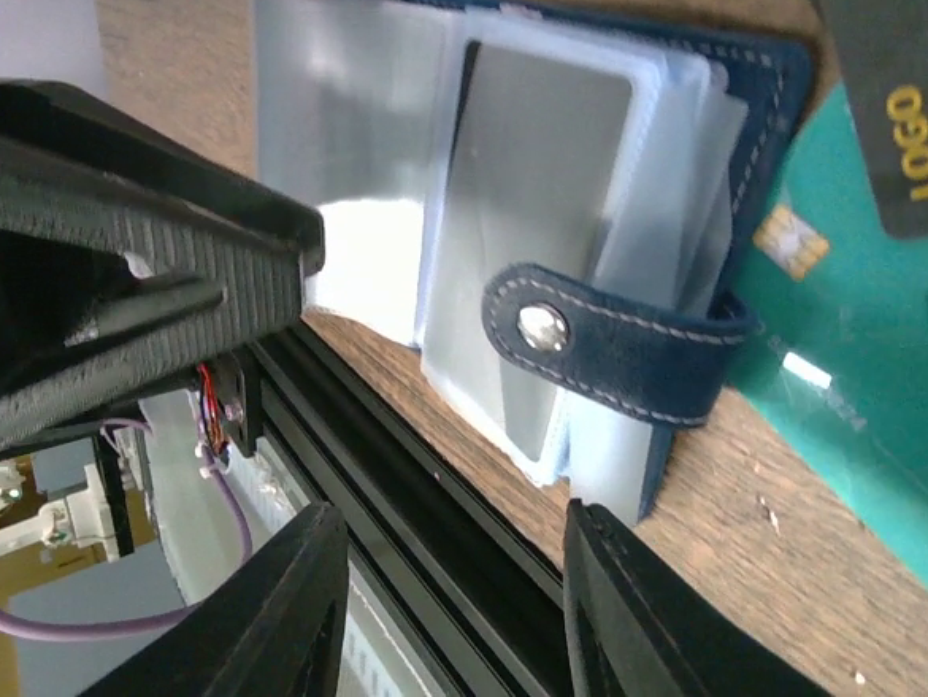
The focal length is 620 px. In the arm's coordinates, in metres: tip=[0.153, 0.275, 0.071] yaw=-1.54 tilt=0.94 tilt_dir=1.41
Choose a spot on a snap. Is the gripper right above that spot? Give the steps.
Snap: at (543, 327)
Going straight down, the gripper lands at: (659, 446)
Gap right in the image ≈ -0.011 m
Gap up in the image ≈ 0.026 m
Image right, in the arm's axes = (cos(yaw), sin(yaw)) = (cos(-1.54), sin(-1.54)) = (0.031, -1.000)
Image up, in the arm's axes = (-sin(yaw), cos(yaw)) = (1.000, 0.031)
Move = gap right × image right + gap up × image up = -0.011 × (0.031, -1.000) + 0.026 × (1.000, 0.031) = (0.026, 0.012) m
Goal = tip + move = (0.153, 0.275) + (0.026, 0.012) = (0.179, 0.287) m
Length of the move = √(0.026² + 0.012²) = 0.029 m
Lined up (within 0.02 m)? 0.029 ≥ 0.02, so no
